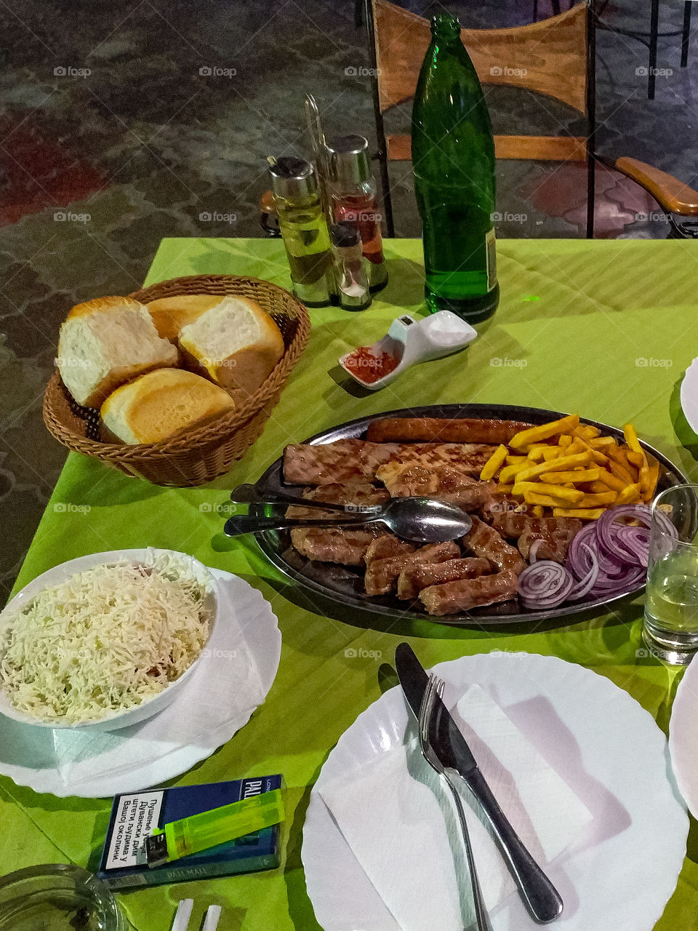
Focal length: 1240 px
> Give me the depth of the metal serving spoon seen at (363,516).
The depth is 95.5 centimeters.
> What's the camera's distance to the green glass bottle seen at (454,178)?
Estimated at 114.9 centimeters.
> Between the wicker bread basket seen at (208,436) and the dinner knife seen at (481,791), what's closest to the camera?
Looks like the dinner knife.
